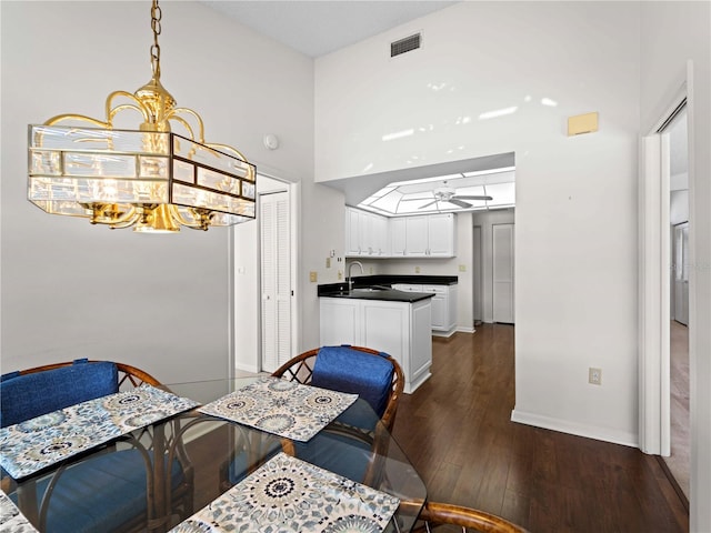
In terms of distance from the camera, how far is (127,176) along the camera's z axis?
2.92 feet

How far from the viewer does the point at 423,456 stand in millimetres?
2199

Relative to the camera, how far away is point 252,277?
390cm

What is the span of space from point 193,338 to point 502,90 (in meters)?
3.08

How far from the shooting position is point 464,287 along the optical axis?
6.07 m

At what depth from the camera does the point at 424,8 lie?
295cm

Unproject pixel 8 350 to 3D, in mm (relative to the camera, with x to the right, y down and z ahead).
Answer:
(-1693, 409, 1640)

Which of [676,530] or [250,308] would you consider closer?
[676,530]

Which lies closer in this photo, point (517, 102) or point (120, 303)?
point (120, 303)

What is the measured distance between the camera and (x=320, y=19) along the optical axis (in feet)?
9.84

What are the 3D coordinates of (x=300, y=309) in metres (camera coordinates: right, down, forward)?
(-0.57, 0.44, 3.49)

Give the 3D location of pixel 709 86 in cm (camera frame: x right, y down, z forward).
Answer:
(136, -69, 129)

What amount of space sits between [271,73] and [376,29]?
108cm

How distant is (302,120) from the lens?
3508 mm

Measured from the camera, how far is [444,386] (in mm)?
3432

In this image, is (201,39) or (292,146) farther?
(292,146)

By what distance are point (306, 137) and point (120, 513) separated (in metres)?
3.34

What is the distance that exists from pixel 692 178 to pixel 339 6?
2799 millimetres

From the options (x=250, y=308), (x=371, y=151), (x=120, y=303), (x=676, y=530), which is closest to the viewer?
(x=676, y=530)

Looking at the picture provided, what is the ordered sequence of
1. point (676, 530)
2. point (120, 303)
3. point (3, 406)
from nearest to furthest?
point (3, 406) < point (676, 530) < point (120, 303)

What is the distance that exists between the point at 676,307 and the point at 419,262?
4.46m

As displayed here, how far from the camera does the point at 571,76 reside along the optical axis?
2475 mm

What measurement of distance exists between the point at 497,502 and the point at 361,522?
4.68 feet
